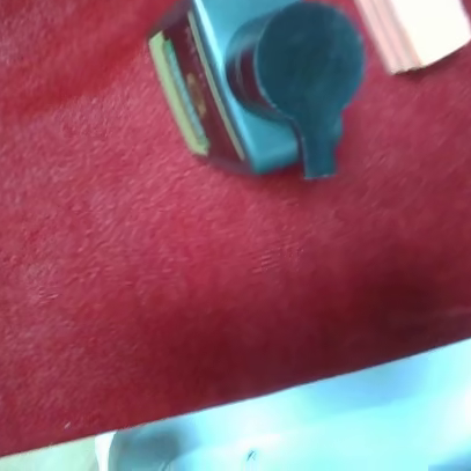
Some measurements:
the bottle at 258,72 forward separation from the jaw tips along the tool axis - 8.0 centimeters.
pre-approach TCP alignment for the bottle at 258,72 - 0.9 centimeters to the right, 3.4 centimeters up.
